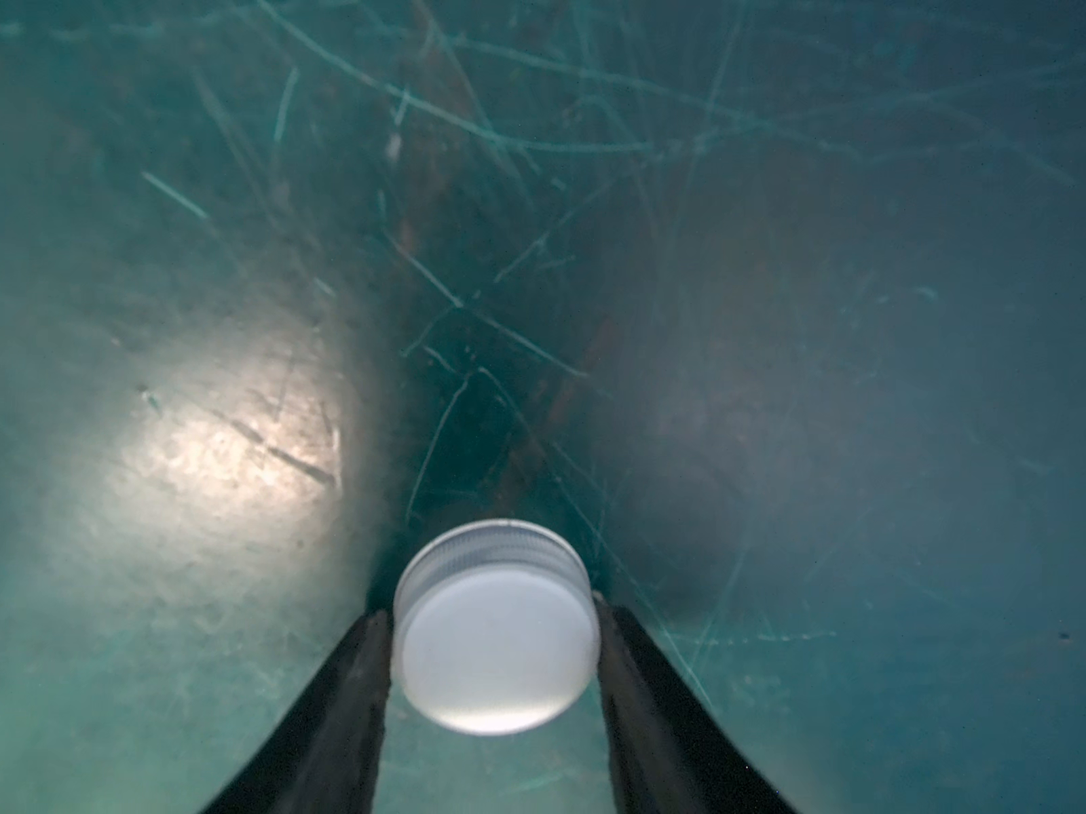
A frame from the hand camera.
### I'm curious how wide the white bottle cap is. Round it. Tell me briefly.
The real-world width of the white bottle cap is close to 4 cm.

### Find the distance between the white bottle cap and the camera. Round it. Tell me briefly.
Looking through the camera, the white bottle cap is about 8 cm away.

